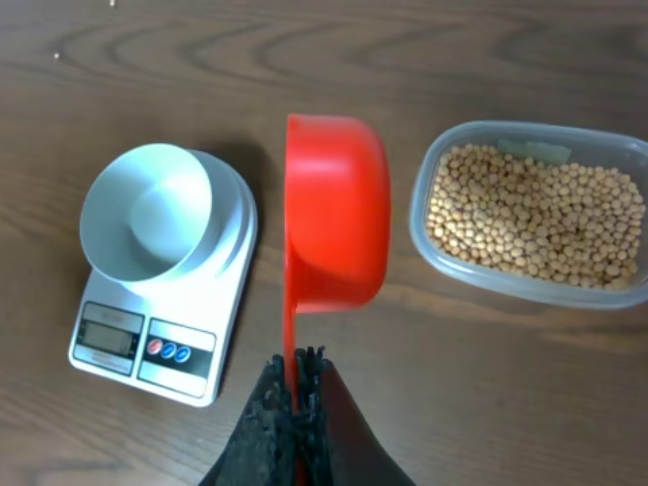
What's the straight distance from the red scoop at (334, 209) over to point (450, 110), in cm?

35.5 centimeters

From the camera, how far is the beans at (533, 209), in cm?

32.0 centimeters

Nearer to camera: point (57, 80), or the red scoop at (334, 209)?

the red scoop at (334, 209)

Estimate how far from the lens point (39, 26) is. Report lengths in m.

0.553 meters

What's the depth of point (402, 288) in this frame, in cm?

37.2 centimeters

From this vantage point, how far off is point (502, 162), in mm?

335 millimeters

